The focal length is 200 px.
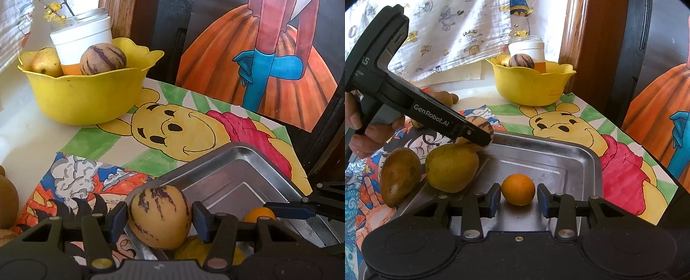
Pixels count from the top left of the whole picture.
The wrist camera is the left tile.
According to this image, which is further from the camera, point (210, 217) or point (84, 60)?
point (84, 60)

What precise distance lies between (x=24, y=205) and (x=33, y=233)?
0.125 m

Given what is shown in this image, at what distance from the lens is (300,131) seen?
0.692 metres

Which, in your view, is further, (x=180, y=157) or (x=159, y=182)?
(x=180, y=157)

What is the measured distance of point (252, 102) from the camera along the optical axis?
0.650 meters

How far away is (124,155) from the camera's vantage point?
0.797 feet

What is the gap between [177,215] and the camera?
0.130 m

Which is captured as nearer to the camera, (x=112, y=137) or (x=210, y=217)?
(x=210, y=217)

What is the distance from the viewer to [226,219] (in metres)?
0.095

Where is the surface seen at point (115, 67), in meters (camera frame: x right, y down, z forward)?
(-0.061, -0.080, 0.196)

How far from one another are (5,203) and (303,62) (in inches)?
31.28

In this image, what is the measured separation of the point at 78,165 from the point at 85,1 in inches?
13.77

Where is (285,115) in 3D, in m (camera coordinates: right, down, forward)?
(0.435, -0.103, 0.661)

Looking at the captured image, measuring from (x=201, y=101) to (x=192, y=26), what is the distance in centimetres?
29.5

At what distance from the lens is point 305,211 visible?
154mm

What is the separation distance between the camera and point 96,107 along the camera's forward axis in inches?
9.25

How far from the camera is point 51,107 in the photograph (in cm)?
22.1
